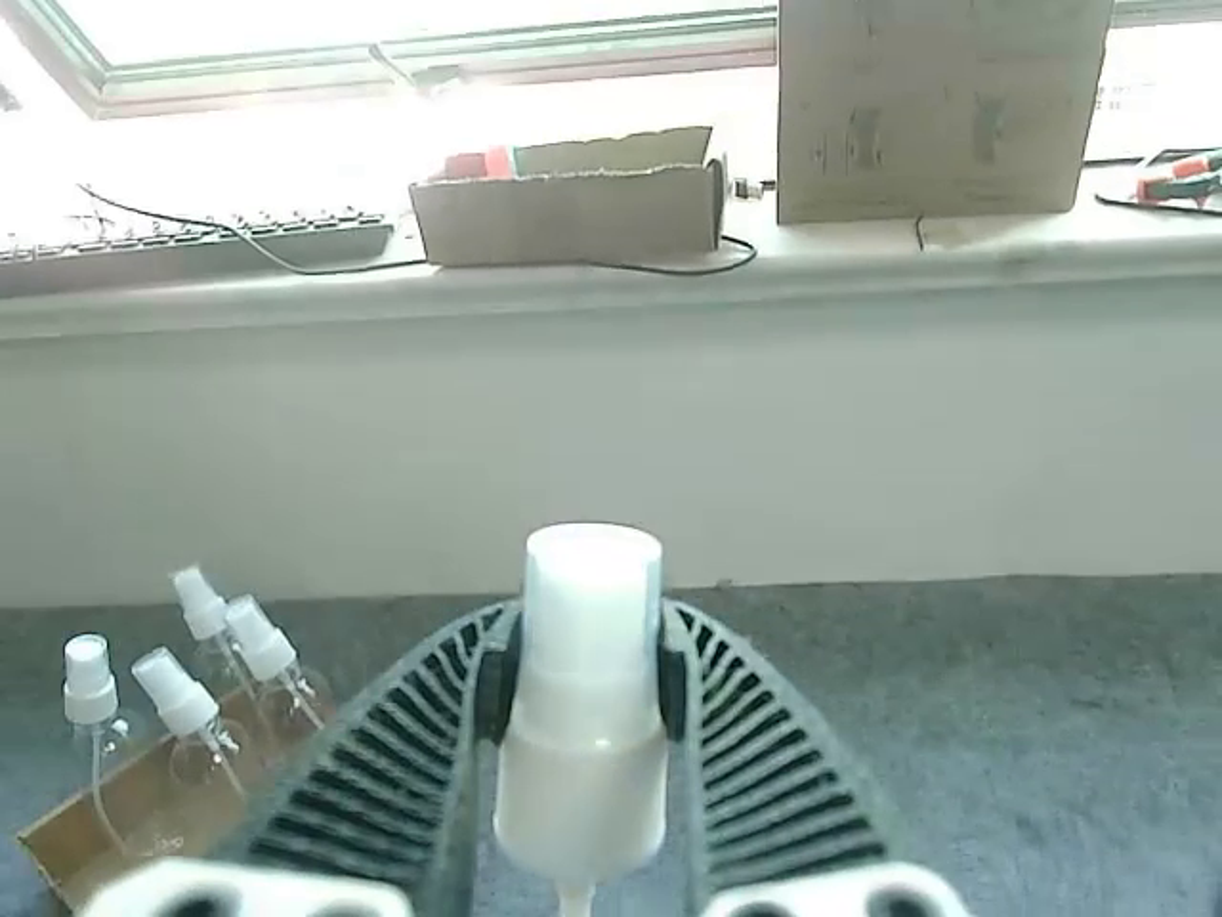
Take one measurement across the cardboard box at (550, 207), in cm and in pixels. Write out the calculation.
True size ≈ 18.3 cm
Edges: (418, 224), (725, 186)
Apparent size = √((725 - 418)² + (224 - 186)²) = 309 px
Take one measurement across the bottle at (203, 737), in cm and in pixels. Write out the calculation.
True size ≈ 8.3 cm
Edges: (170, 651), (229, 805)
Apparent size = √((229 - 170)² + (805 - 651)²) = 165 px
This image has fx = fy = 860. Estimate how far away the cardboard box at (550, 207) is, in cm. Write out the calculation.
Distance = focal length · true size / apparent size = 860 · 18.3 / 309 = 50.9 cm
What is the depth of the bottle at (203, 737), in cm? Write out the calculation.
Distance = focal length · true size / apparent size = 860 · 8.3 / 165 = 43.3 cm
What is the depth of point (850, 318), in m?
0.539
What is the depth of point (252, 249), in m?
0.541
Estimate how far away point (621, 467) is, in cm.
60.8
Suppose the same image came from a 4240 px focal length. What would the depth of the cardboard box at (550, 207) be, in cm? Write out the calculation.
Distance = focal length · true size / apparent size = 4240 · 18.3 / 309 = 251.1 cm
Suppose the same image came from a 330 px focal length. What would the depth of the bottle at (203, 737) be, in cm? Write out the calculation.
Distance = focal length · true size / apparent size = 330 · 8.3 / 165 = 16.6 cm
